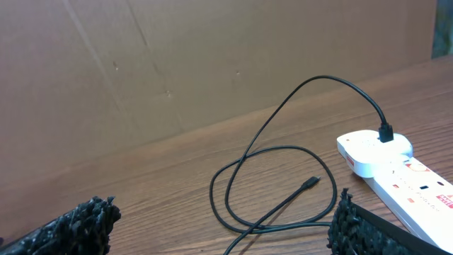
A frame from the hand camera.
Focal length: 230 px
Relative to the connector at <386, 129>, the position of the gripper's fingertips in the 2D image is lower.
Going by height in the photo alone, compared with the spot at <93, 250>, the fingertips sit higher.
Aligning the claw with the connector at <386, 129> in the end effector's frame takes 19.4 cm to the right and 4.7 cm down.
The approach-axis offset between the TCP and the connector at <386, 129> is 17.9 cm.
